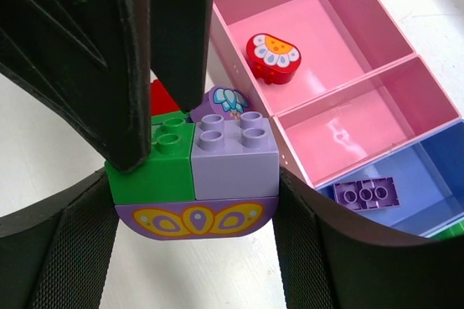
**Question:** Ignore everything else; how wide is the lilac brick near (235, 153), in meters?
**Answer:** 0.031 m

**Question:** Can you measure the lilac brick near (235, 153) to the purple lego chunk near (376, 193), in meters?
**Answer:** 0.288 m

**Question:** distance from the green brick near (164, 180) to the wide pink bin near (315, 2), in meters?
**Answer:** 0.384 m

